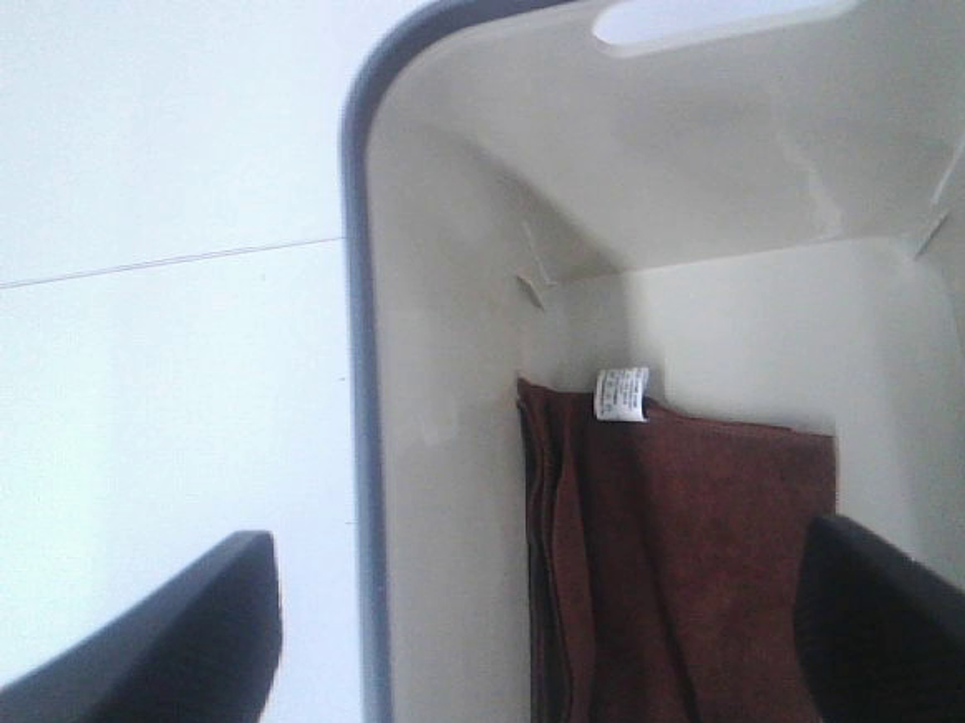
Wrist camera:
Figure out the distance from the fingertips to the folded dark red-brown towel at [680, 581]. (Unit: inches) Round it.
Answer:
around 11 in
